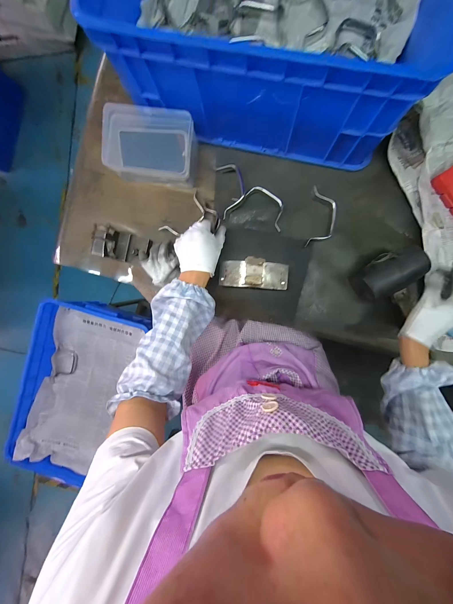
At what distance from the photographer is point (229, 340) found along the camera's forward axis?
567 millimetres

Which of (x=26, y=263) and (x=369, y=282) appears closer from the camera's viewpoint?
(x=369, y=282)

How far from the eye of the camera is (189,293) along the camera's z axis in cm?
38.8

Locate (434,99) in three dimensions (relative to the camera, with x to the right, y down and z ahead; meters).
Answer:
(0.396, -0.385, 0.423)

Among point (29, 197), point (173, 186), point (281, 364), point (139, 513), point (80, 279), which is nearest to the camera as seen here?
point (139, 513)

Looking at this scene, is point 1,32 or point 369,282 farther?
point 1,32

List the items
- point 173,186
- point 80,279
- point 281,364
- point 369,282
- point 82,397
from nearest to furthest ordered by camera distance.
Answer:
point 369,282 → point 281,364 → point 173,186 → point 82,397 → point 80,279

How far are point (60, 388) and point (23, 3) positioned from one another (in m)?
2.006

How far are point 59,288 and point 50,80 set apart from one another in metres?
1.389

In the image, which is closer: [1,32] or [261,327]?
[261,327]

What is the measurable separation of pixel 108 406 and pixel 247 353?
270mm

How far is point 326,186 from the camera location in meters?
0.482

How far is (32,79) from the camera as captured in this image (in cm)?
145.7

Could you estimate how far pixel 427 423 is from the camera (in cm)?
34.3

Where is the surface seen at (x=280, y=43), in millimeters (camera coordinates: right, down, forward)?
(99, -476, 409)

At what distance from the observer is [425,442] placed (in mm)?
339

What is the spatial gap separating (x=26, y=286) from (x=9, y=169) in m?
0.793

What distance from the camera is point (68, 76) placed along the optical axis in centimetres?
147.8

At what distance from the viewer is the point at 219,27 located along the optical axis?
41.7cm

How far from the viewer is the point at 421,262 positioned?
0.403 metres

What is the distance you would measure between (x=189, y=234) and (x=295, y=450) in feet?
1.176

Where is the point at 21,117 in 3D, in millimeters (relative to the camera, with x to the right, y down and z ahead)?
(-1375, -1241, 1492)

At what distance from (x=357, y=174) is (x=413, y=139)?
0.404 ft
